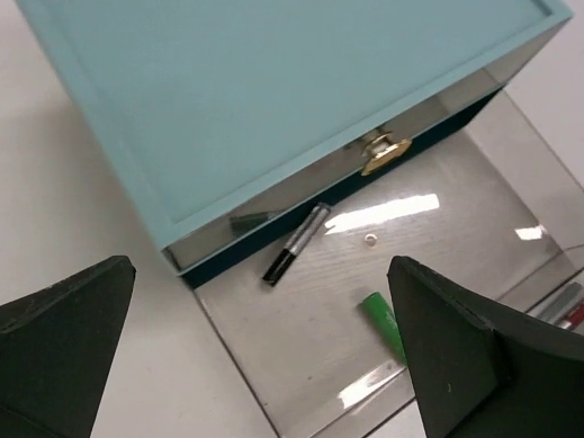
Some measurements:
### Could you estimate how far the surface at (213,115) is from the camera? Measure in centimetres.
About 26.4 centimetres from the camera.

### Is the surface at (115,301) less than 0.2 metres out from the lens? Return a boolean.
true

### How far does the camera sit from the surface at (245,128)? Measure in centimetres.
26.3 centimetres.

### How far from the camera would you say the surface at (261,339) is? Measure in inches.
It's roughly 15.0 inches from the lens.

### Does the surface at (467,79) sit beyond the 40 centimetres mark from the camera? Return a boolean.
false

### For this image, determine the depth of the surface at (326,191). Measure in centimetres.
About 41.7 centimetres from the camera.

